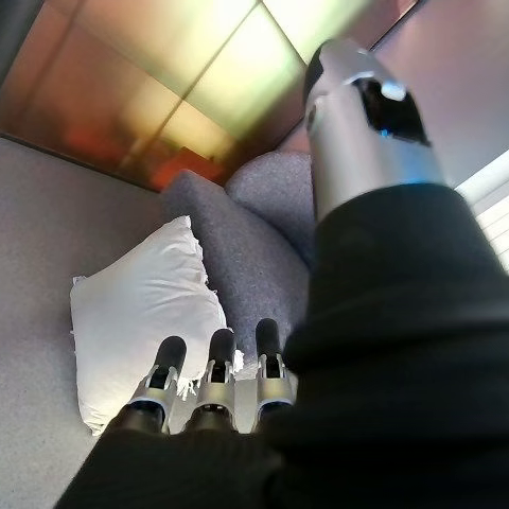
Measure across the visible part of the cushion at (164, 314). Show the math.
True size ≈ 33.3 cm
Edge pixels: (74, 352), (215, 294)
Size in pixels = sqrt((215 - 74)^2 + (352 - 294)^2) = 152 px
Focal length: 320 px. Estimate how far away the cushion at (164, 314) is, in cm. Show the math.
Depth = focal length * true size / size in pixels = 320 * 33.3 / 152 = 70.1 cm
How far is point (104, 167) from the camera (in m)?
1.293
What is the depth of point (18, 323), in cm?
70.0
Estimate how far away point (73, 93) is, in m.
1.027
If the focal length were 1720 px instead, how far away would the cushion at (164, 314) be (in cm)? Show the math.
Depth = focal length * true size / size in pixels = 1720 * 33.3 / 152 = 376.8 cm
